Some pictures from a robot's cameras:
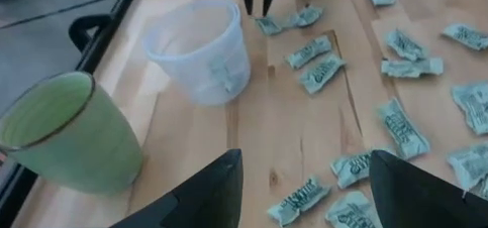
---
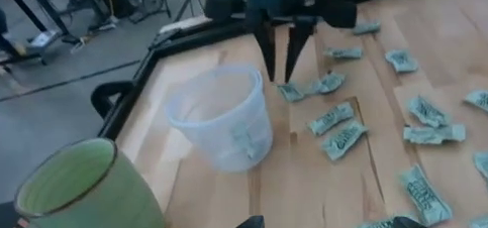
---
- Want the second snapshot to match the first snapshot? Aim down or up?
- down
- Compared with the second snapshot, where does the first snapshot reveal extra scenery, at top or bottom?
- bottom
